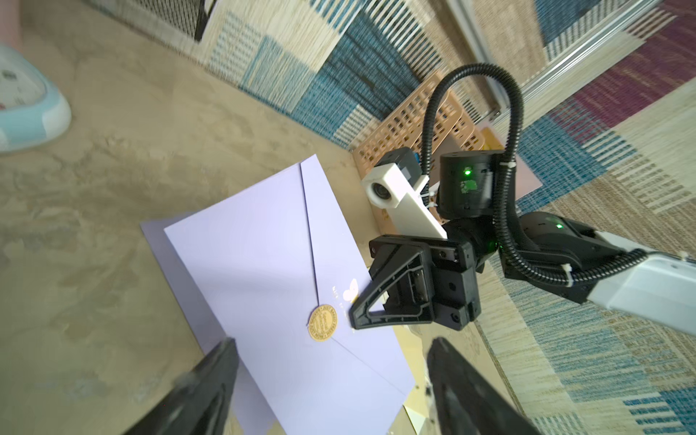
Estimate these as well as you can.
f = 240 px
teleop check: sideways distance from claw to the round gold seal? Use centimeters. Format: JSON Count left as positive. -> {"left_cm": 1.1}
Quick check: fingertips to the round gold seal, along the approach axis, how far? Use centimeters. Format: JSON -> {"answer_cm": 7.0}
